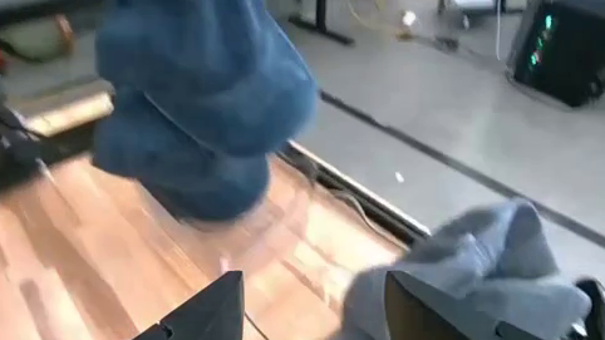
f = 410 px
Input: Under 200 millimetres from my fingertips to the grey hat at 463,279? Reply YES or NO.
Output: YES
